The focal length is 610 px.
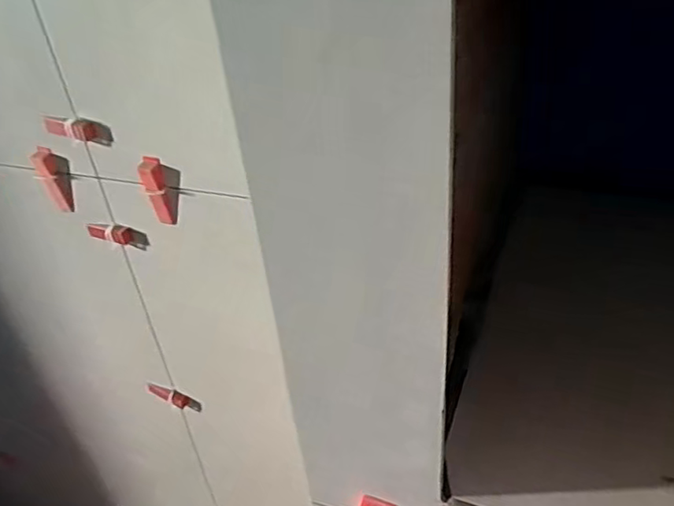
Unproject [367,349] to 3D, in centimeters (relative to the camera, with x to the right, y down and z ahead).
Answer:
(1.3, 4.2, 26.7)

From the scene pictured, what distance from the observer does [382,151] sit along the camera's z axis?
21.7 centimetres

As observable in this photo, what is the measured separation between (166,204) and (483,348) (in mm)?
468

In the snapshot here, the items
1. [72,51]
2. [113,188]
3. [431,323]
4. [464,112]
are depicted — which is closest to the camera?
[431,323]

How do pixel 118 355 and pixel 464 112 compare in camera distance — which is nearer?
pixel 464 112

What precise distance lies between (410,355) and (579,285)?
20.2 cm

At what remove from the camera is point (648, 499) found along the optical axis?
299mm

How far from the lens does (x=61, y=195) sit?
82.9 centimetres

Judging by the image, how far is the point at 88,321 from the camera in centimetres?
123.7

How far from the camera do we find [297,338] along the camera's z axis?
0.278 metres

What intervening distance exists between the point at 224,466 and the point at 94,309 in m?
0.424

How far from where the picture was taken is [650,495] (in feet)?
0.983

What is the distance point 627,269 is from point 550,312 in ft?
0.218

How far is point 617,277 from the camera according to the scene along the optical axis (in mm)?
416

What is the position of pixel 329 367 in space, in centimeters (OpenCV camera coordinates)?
(-0.3, 5.3, 28.3)

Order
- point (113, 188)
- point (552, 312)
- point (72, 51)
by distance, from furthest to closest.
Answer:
point (113, 188), point (72, 51), point (552, 312)

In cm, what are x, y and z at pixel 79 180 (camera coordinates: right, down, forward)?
(-32.3, -9.1, 76.6)

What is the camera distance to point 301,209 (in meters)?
0.242

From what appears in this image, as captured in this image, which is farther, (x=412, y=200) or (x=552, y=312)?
(x=552, y=312)

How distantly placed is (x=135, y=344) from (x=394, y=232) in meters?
1.140

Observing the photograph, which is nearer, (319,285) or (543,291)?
(319,285)

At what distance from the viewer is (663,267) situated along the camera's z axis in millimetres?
419

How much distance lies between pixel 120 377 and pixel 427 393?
1237 mm
